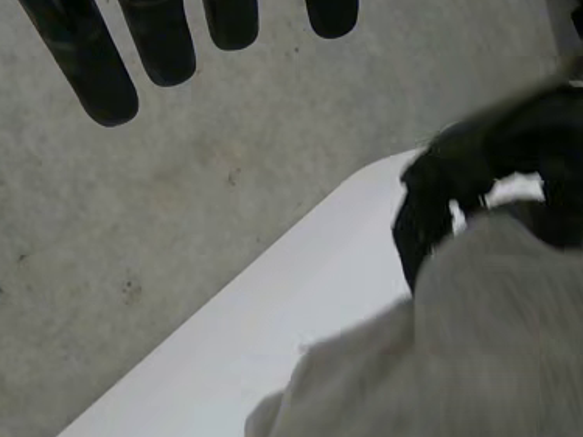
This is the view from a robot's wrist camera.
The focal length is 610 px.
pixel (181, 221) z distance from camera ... 0.77 m
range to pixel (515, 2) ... 1.46 m
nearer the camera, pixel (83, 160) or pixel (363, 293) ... pixel (363, 293)
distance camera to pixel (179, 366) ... 0.62 m
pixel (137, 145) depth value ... 0.75 m
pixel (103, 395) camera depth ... 0.67 m
